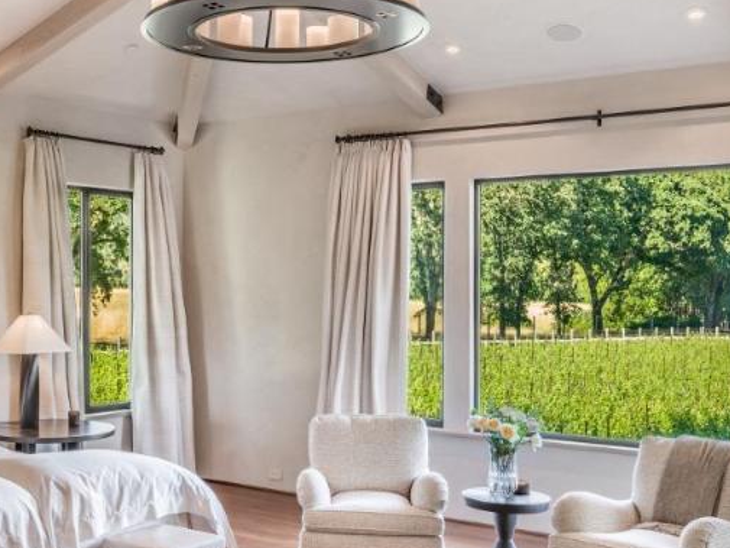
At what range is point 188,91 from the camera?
25.6 feet

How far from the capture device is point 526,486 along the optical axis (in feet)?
19.2

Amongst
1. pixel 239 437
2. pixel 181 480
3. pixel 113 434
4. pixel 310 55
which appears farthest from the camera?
pixel 239 437

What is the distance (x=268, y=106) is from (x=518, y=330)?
7.95 ft

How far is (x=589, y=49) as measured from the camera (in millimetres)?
6763

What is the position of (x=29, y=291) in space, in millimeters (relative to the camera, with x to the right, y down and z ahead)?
(-2201, 123, 7122)

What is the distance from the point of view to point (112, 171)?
25.9 feet

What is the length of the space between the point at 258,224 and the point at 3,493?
13.4ft

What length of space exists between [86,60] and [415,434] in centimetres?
319

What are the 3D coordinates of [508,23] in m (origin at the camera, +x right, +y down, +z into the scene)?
(0.82, -1.45, 6.53)

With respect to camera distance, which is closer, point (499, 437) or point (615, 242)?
point (499, 437)

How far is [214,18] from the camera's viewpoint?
11.3 ft

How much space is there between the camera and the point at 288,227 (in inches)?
326

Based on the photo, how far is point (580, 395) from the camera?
7339mm

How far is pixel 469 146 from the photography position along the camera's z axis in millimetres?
7583

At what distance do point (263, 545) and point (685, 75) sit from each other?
12.2ft

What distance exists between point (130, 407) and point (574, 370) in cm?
312

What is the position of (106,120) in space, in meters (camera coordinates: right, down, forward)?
(-1.90, -1.12, 7.96)

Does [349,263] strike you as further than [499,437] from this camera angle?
Yes

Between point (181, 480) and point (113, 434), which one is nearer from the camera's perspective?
point (181, 480)

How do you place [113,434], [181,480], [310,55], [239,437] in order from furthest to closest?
[239,437] → [113,434] → [181,480] → [310,55]

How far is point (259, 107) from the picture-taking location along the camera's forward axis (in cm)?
825

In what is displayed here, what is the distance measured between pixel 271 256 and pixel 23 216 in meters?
1.98
